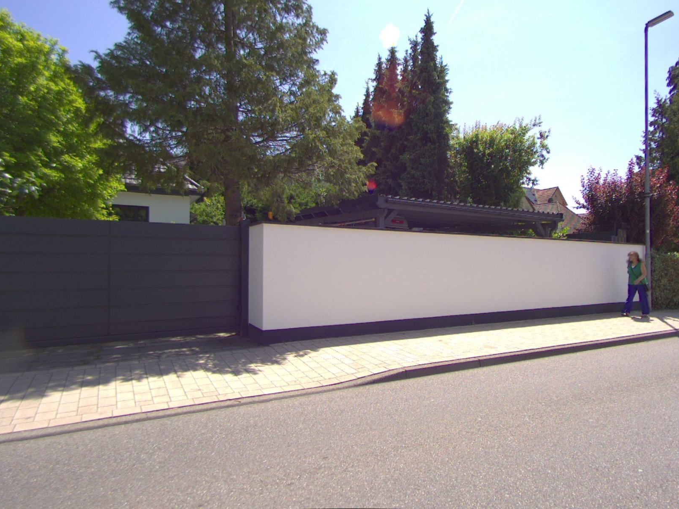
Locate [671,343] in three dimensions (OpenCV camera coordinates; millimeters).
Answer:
(6225, 1600, 7574)

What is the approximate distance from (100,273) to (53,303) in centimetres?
69

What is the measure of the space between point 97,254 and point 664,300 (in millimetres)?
15453

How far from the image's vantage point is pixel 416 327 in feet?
26.1

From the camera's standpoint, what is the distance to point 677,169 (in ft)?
61.0

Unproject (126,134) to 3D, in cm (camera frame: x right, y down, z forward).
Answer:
(-336, -183, 674)

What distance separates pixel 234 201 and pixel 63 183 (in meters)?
7.38

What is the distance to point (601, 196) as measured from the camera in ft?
43.6

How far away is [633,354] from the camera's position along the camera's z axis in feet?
21.8

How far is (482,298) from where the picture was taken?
8.91 metres

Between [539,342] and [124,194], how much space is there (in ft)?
59.8

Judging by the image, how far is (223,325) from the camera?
23.3ft

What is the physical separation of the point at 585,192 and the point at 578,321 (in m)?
7.40

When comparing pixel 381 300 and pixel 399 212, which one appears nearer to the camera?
pixel 381 300

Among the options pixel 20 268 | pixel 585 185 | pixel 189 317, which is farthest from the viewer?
pixel 585 185

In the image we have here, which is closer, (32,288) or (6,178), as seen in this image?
(32,288)

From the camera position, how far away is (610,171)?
42.4ft

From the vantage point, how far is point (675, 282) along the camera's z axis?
13.0 metres

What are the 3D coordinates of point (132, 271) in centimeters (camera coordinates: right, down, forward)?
(-316, 25, 650)

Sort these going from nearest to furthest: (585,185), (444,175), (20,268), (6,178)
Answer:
(20,268)
(6,178)
(585,185)
(444,175)

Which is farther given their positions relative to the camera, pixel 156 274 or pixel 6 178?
pixel 6 178

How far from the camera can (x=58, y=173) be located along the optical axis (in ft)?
38.2

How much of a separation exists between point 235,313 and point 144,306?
1.40 metres
